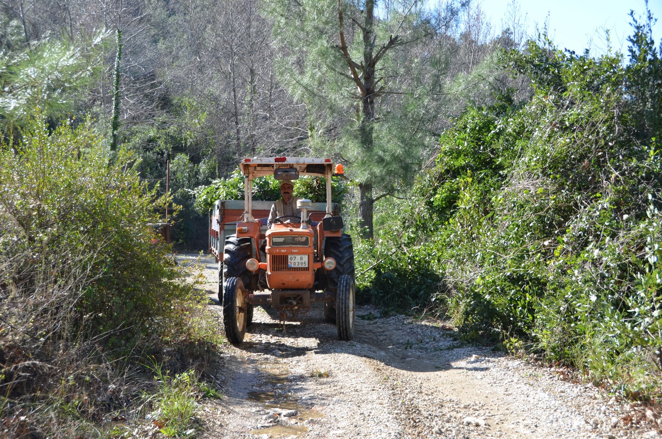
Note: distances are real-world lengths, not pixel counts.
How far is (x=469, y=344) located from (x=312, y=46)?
6530 mm

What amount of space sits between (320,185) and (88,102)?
59.7 feet

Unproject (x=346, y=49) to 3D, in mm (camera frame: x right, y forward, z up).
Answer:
(310, 11141, 3317)

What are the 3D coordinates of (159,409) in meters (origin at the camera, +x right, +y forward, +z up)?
(-1.29, 4.27, -1.42)

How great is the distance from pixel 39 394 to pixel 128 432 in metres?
0.65

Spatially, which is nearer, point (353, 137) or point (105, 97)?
point (353, 137)

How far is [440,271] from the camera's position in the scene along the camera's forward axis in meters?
8.73

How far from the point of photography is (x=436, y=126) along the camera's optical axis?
12062 millimetres

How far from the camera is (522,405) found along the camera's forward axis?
4.95 m

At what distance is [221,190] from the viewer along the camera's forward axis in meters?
10.9

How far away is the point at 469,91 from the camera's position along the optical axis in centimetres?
1119

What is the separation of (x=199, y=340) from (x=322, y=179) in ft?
16.1

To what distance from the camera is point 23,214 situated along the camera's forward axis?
4.88 metres

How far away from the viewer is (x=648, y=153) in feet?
19.4

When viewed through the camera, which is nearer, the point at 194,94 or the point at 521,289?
the point at 521,289

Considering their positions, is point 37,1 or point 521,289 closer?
point 521,289

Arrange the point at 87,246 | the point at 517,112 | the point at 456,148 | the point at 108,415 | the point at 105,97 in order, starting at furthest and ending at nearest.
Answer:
the point at 105,97
the point at 456,148
the point at 517,112
the point at 87,246
the point at 108,415

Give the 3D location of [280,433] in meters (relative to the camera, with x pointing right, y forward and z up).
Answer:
(-0.38, 4.29, -1.61)

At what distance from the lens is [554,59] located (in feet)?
26.2

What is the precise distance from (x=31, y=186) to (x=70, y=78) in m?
1.96

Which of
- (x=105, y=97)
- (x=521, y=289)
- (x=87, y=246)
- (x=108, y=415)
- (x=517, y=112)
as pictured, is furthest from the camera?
(x=105, y=97)

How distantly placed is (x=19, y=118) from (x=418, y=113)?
7.04 meters

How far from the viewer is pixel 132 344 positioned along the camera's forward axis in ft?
16.9
